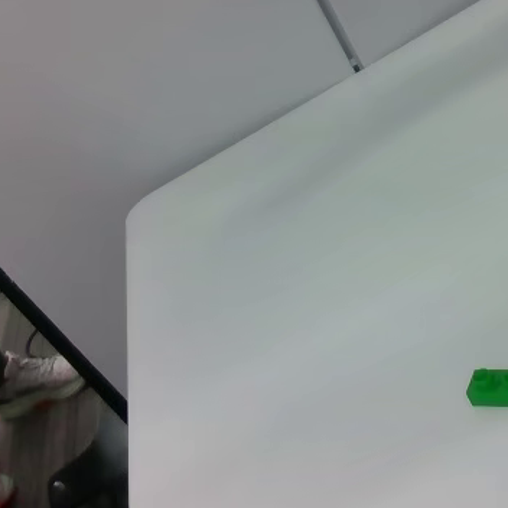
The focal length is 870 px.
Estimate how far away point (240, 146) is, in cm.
79.4
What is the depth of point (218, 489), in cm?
46.8
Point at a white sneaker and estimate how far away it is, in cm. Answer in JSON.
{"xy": [35, 380], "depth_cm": 200.7}
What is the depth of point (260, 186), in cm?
71.5
